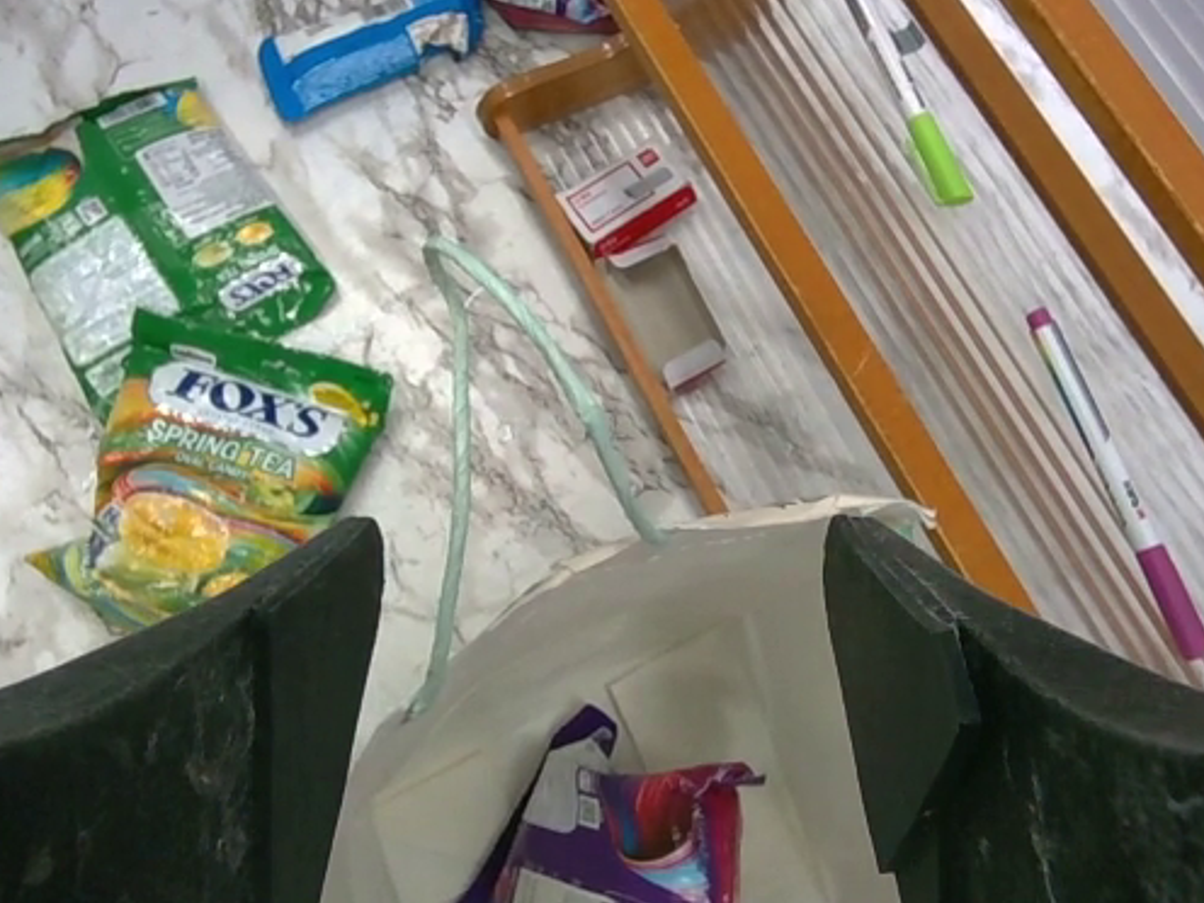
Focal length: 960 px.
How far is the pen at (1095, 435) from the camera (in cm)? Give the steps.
Real size ≈ 14.1 cm
Endpoints: (1036, 309), (1199, 656)
Size in the image = √((1199 - 1036)² + (656 - 309)²) = 383 px
Depth = focal length × real size / size in the image = 960 × 14.1 / 383 = 35.3 cm
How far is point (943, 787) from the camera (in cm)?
9.4
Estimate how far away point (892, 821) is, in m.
0.112
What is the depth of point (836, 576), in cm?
14.2
